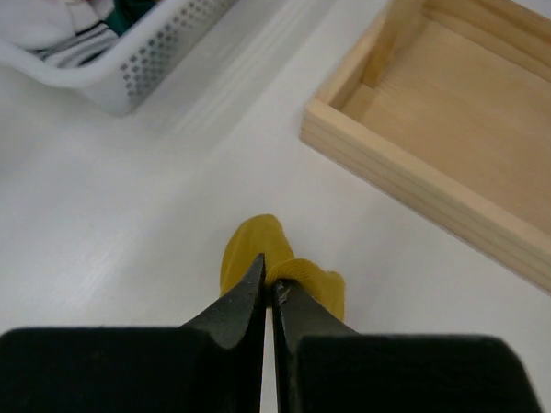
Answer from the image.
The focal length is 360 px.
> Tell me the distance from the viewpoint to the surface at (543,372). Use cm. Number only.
28.6
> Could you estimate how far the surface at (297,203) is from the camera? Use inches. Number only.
12.9
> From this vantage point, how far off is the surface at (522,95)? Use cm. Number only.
37.9
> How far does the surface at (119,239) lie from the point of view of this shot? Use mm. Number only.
310
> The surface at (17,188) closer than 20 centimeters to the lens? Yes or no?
no
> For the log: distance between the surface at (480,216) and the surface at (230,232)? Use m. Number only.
0.205
